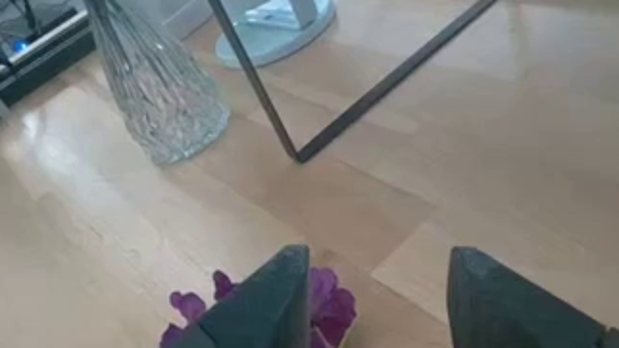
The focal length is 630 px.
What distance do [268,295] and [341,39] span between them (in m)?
0.405

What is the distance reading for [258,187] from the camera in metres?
0.360

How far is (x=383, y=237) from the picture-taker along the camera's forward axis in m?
0.287

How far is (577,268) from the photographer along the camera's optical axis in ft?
0.759

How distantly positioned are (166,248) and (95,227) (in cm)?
7.5

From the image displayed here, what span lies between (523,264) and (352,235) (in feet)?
0.274

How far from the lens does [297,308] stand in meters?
0.089

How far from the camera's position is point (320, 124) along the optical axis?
38.8 cm

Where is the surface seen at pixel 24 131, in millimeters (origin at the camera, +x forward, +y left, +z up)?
(601, 275, 41)

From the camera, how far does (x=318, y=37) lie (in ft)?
1.616

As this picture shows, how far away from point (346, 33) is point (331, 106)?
10.2cm

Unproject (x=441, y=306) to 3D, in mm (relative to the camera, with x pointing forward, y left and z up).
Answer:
(242, -52, -52)

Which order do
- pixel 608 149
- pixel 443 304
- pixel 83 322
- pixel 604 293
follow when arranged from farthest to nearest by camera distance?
1. pixel 83 322
2. pixel 608 149
3. pixel 443 304
4. pixel 604 293

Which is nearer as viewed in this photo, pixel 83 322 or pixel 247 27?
pixel 83 322

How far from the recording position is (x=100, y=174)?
45.8 cm

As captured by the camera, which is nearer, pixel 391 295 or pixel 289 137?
pixel 391 295

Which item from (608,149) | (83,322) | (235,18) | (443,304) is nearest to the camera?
(443,304)

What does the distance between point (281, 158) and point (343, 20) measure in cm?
17.4

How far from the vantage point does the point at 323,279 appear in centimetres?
24.1

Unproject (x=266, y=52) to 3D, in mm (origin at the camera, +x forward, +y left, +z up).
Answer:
(486, 33, 95)

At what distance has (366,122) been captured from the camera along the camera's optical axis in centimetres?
37.0

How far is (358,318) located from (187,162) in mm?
205

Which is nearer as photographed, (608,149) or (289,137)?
(608,149)
